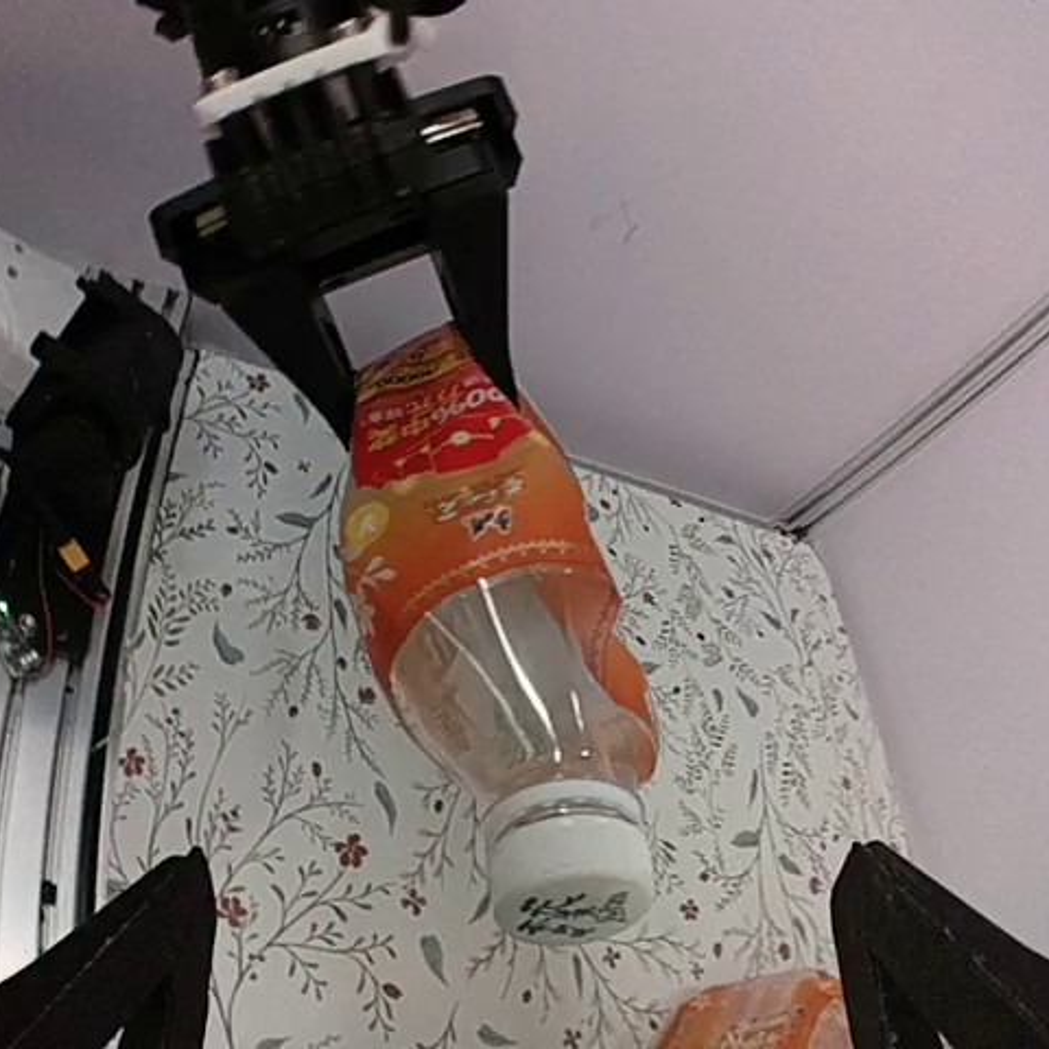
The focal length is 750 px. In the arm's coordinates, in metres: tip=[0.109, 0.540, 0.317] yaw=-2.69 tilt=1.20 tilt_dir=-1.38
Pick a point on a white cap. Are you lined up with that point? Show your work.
White cap: at (571, 875)
Where the gripper would land if it went straight down: (176, 966)
Offset right in the picture ≈ 0.015 m
Offset up in the picture ≈ 0.007 m
Picture right, in the arm's axes = (cos(yaw), sin(yaw)) = (cos(-2.69), sin(-2.69)) = (-0.900, -0.436)
Picture up, in the arm's axes = (-sin(yaw), cos(yaw)) = (0.436, -0.900)
Move = offset right × picture right + offset up × picture up = 0.015 × (-0.900, -0.436) + 0.007 × (0.436, -0.900) = (-0.010, -0.013) m
Goal = tip + move = (0.109, 0.540) + (-0.010, -0.013) = (0.099, 0.527) m
Length of the move = √((-0.010)² + (-0.013)²) = 0.016 m
Lined up (within 0.02 m)? 0.016 < 0.02, so yes
